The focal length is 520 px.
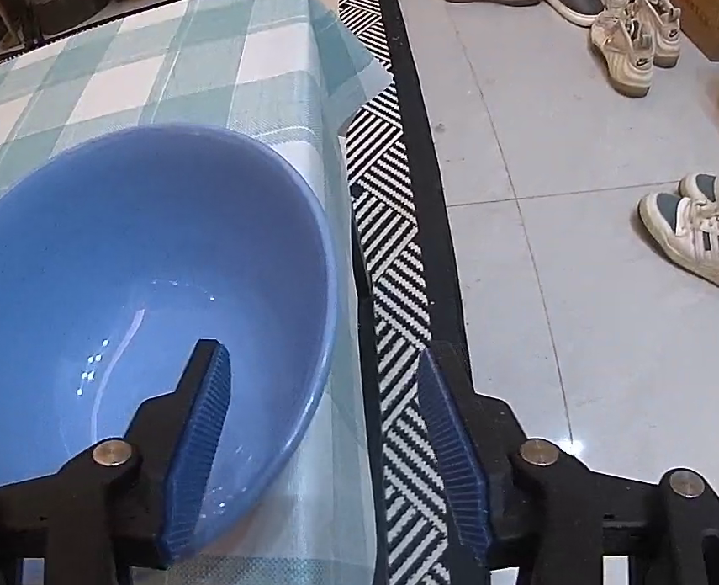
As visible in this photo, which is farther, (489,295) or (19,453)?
(489,295)

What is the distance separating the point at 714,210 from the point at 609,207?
0.213 metres

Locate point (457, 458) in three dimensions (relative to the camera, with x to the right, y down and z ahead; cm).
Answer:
(1.8, 3.0, 8.9)

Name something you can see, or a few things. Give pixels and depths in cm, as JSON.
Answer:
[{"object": "striped rug", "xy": [399, 151], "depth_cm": 101.1}]

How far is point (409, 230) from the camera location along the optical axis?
905 mm

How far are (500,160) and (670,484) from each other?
0.987 metres

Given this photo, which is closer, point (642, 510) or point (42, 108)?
point (642, 510)

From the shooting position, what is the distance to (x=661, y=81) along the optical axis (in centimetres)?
104.4

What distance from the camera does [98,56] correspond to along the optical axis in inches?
18.10

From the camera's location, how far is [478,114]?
3.485 feet

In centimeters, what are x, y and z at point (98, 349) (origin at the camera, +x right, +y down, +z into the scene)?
(-12.4, 3.0, 22.5)

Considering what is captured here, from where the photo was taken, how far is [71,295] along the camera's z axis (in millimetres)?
219

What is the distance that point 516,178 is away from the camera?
0.957m

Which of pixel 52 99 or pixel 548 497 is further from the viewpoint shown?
pixel 52 99

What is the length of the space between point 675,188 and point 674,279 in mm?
219

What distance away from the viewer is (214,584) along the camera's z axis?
18.8 cm

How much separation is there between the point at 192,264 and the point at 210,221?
0.082ft

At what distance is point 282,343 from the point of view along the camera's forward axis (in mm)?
189
